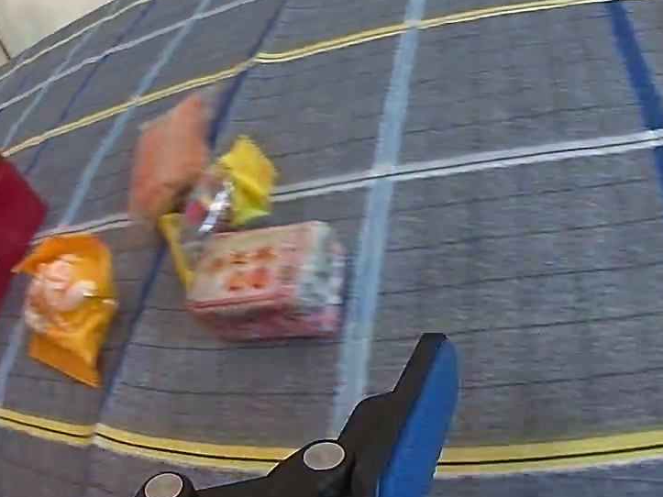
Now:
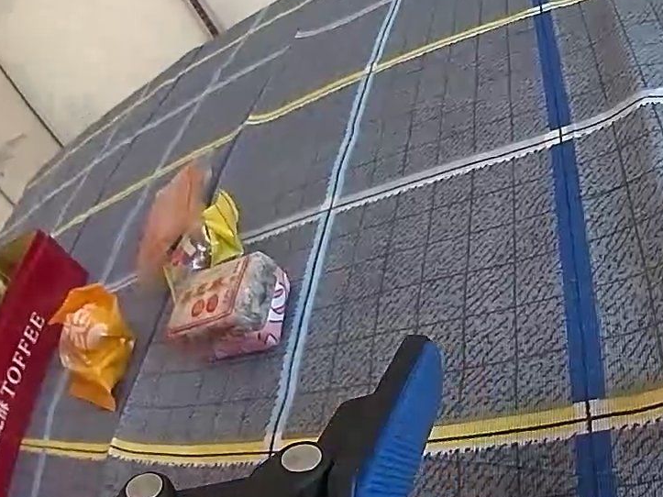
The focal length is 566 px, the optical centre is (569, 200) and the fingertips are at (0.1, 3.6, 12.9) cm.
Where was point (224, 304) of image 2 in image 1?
[277, 281]
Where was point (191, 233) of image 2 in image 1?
[208, 183]
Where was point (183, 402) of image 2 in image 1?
[200, 388]
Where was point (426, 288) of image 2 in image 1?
[531, 284]
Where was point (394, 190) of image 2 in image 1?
[469, 166]
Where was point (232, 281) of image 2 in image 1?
[285, 254]
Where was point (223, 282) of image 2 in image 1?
[272, 253]
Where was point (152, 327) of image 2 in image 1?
[143, 288]
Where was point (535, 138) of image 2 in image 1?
[633, 135]
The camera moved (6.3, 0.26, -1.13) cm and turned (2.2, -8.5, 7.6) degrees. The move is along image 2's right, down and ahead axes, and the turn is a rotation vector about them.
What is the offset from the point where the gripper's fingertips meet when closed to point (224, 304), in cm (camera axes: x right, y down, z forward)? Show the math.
In image 1: (277, 281)
Lens distortion: too large to triangulate
Depth by eye ≈ 16.9 cm
Right of the camera ≈ -12.1 cm
Down from the camera ≈ 3.6 cm
From the fingertips = (right, down, depth) − fingertips = (-12.1, 3.6, 16.9) − (0.1, 3.6, 12.9) = (-12.2, 0.0, 4.0) cm
Is that point where the fingertips would close? no
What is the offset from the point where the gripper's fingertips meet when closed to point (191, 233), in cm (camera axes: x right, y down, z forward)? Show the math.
In image 1: (208, 183)
Lens distortion: too large to triangulate
Depth by eye ≈ 21.4 cm
Right of the camera ≈ -17.1 cm
Down from the camera ≈ 1.5 cm
From the fingertips = (right, down, depth) − fingertips = (-17.1, 1.5, 21.4) − (0.1, 3.6, 12.9) = (-17.2, -2.1, 8.5) cm
Is that point where the fingertips would close? no
